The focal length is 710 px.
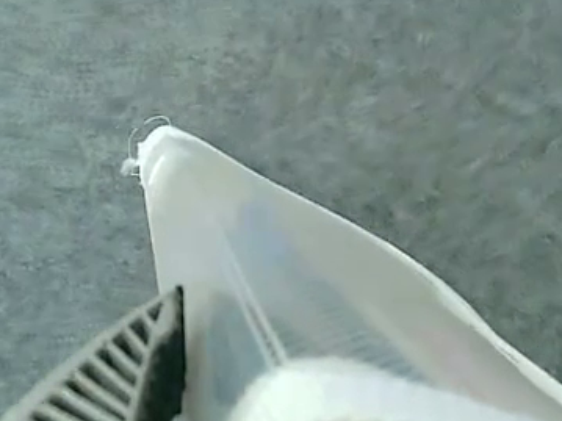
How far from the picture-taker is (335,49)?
0.373m

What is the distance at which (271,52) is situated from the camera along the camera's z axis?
0.366 metres

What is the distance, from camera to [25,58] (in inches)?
13.56

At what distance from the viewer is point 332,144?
0.353m

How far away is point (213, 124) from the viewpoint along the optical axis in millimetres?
347

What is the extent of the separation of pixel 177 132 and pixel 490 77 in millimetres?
169

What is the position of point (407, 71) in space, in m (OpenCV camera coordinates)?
(0.066, -0.073, 0.375)

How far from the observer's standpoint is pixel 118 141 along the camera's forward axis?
337 millimetres

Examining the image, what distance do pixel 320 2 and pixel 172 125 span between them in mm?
108

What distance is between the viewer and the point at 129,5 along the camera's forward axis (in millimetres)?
363

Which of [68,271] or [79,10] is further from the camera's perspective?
[79,10]

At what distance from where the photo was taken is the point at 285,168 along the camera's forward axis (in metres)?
0.345

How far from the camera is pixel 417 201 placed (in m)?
0.350

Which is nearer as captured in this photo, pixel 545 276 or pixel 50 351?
pixel 50 351

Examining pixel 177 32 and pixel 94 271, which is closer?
pixel 94 271

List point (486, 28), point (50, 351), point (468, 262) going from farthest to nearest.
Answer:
1. point (486, 28)
2. point (468, 262)
3. point (50, 351)

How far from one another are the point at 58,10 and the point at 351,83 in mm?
152

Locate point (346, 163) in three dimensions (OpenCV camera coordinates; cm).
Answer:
(3.2, -2.3, 35.1)

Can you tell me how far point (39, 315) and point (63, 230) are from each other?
1.55 inches

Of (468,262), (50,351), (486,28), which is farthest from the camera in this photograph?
(486,28)

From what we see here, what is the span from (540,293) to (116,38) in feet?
0.796

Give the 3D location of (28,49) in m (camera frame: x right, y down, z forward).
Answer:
(-0.123, -0.079, 0.346)

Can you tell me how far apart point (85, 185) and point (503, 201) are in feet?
0.670
